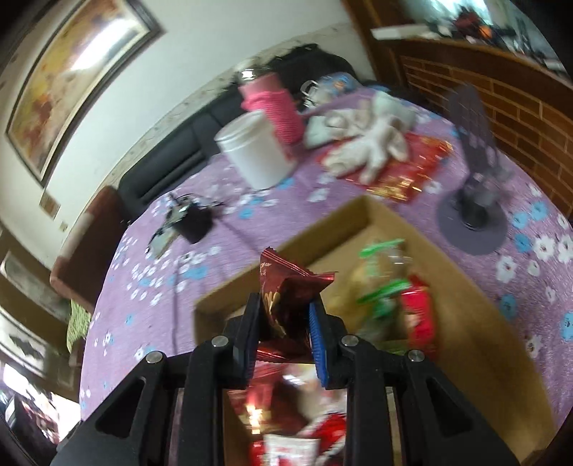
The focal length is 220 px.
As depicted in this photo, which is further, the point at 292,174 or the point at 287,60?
the point at 287,60

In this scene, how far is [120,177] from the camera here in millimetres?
1438

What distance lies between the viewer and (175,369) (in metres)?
0.062

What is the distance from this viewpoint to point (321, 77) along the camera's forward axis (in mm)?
1052

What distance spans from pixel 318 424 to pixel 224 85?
1.659 metres

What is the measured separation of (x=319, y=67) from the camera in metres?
1.022

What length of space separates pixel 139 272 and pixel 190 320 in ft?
0.854

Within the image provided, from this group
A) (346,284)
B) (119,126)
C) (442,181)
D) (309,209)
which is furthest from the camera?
(119,126)

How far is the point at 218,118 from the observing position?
3.755 ft

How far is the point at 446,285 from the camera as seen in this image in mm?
128

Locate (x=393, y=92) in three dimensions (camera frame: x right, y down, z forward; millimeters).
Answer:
(517, -706, 780)

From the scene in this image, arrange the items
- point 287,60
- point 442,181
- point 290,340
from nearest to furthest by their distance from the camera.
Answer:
1. point 290,340
2. point 442,181
3. point 287,60

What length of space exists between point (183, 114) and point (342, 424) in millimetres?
1725

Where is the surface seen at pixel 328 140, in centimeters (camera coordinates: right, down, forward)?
(6.9, -15.9, 32.0)

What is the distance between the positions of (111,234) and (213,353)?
1763 millimetres

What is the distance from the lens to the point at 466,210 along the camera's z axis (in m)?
0.157

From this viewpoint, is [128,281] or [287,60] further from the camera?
[287,60]

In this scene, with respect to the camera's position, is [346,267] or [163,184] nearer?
[346,267]

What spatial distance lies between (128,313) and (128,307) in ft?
0.053

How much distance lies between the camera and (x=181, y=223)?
1.053 ft

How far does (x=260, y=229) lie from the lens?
28.3 centimetres

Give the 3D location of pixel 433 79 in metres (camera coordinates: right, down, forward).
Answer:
(0.646, -0.700, 0.591)

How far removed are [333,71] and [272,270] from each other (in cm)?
142.3
